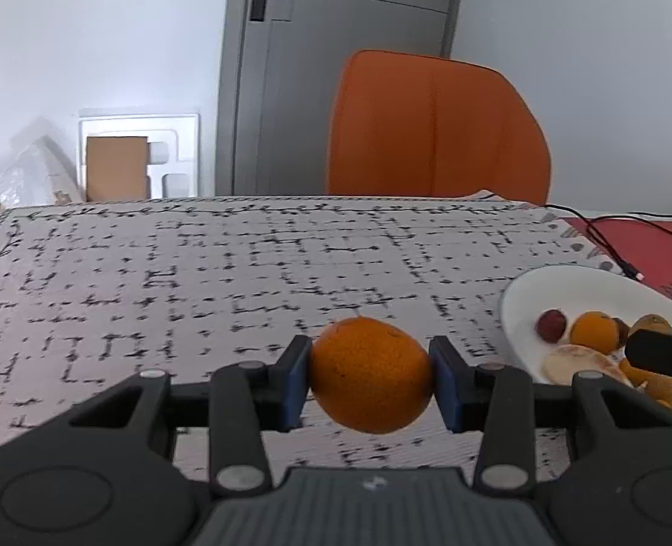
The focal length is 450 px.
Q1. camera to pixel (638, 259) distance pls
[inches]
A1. 19.0 in

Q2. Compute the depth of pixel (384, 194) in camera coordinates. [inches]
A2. 28.4 in

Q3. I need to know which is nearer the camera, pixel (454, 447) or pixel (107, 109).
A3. pixel (454, 447)

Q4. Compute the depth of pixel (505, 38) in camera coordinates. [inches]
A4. 50.0 in

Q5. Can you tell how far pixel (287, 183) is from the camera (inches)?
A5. 68.4 in

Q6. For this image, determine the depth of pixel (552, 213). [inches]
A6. 20.7 in

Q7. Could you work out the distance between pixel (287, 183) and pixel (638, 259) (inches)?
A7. 56.0 in

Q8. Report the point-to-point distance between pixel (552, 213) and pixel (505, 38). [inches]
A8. 41.7 in

